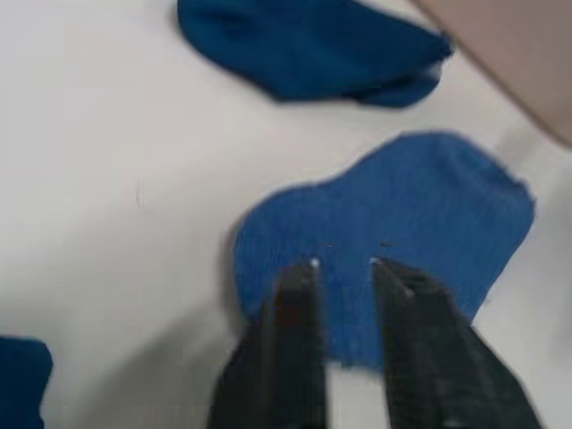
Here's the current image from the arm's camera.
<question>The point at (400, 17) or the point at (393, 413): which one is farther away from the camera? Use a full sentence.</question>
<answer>Comparing the point at (400, 17) with the point at (393, 413), the object at greater depth is the point at (400, 17).</answer>
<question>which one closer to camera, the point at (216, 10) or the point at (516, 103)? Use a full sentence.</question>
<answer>Of the point at (216, 10) and the point at (516, 103), the camera is closer to the point at (216, 10).</answer>
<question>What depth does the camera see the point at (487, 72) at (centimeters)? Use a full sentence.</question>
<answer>The distance between the lens and the point at (487, 72) is 36.4cm.</answer>
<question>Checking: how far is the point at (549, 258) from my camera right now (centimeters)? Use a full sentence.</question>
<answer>The range from the camera to the point at (549, 258) is 25.0cm.</answer>
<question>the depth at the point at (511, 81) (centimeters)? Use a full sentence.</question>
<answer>From the lens, the point at (511, 81) is about 35.2cm away.</answer>
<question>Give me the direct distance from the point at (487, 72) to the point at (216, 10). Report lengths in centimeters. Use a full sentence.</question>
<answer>A straight line from the point at (487, 72) to the point at (216, 10) would be 22.7cm long.</answer>
